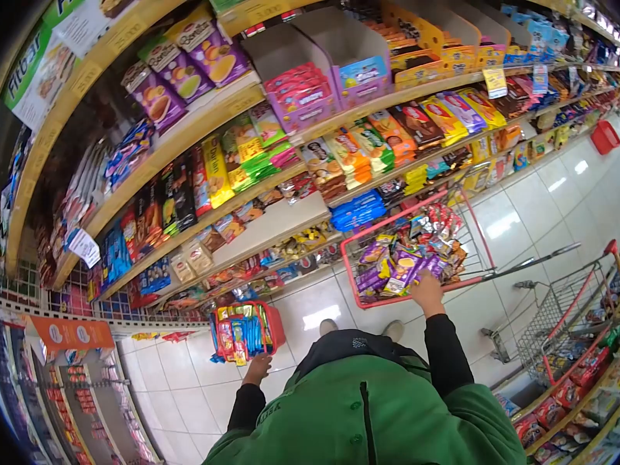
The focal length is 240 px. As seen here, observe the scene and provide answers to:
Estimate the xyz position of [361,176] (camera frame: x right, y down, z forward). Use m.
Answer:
(0.123, -0.136, 0.553)

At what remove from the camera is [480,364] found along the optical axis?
2.684 feet

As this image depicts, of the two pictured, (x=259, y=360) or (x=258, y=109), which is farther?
(x=259, y=360)

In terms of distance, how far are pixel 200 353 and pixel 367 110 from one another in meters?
1.51

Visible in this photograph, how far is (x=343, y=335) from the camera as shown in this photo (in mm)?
419

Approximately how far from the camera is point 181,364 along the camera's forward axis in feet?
4.13

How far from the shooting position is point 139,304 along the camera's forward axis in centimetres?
73.5

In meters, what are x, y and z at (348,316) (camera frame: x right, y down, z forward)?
(0.196, 0.436, 1.168)

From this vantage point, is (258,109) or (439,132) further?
(439,132)

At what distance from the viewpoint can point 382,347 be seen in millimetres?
405

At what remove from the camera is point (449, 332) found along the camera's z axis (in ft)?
1.22

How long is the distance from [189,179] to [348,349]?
0.51 meters

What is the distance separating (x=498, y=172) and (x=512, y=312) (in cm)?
71.0

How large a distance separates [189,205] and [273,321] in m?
0.79

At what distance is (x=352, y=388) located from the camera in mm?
232

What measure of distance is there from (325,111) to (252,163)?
0.528 ft

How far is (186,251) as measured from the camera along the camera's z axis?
72.7cm

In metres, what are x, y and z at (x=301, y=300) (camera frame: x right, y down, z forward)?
(-0.048, 0.371, 1.261)

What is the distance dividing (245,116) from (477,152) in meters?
0.82

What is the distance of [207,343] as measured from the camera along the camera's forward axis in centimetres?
124.0
